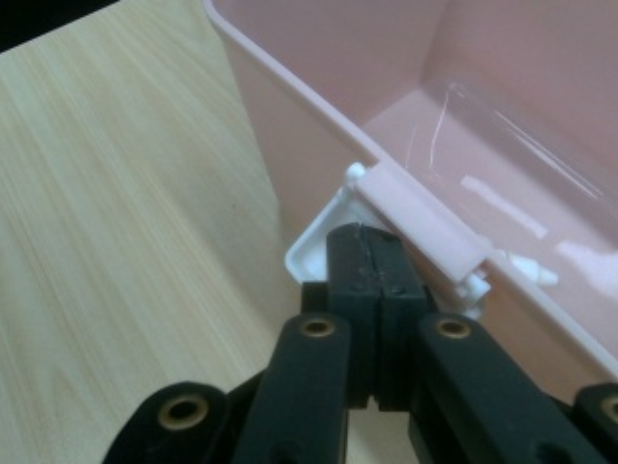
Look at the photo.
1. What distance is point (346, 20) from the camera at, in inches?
7.6 inches
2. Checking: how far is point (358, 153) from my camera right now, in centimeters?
8.8 centimeters
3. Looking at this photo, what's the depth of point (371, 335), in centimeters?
7.4 centimeters
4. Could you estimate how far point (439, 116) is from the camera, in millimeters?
261 millimeters
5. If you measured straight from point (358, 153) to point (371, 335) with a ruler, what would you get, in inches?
1.5 inches
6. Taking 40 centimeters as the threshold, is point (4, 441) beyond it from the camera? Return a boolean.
false
